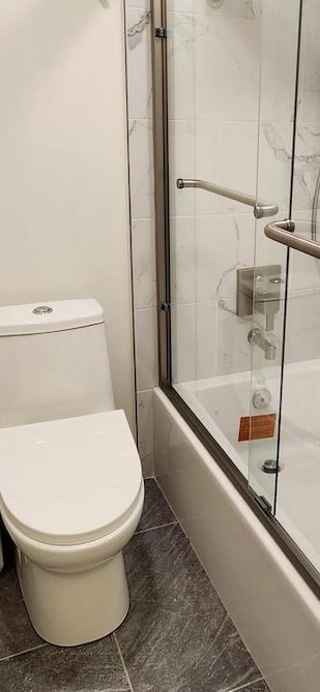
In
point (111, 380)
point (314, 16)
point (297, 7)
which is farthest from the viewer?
point (111, 380)

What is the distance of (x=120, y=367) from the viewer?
7.02 ft

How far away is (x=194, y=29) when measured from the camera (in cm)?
178

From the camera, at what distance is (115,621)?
1703 mm

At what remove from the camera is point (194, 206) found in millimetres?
1980

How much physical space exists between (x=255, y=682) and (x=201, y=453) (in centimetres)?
59

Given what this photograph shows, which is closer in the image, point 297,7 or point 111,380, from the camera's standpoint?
point 297,7

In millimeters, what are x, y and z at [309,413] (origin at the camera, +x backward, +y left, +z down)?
(-1999, -497, 217)

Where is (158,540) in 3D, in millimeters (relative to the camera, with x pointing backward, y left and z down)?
(-2047, -6, 620)

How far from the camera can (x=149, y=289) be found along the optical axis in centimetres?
207

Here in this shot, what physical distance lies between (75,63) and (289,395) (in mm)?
1177

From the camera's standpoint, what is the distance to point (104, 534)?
1.48m

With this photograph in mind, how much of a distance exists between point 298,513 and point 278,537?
12cm

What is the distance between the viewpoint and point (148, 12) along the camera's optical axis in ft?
5.81

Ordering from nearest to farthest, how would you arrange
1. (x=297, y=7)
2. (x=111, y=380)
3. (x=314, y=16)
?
(x=297, y=7) < (x=314, y=16) < (x=111, y=380)

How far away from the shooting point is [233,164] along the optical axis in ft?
6.22

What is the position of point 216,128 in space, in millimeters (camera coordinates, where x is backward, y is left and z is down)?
(-1888, -183, -698)

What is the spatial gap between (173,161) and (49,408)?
0.85m

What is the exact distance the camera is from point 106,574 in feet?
5.35

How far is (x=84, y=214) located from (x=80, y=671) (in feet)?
4.08

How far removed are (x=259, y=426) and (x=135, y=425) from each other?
662mm

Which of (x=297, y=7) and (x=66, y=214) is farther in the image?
(x=66, y=214)
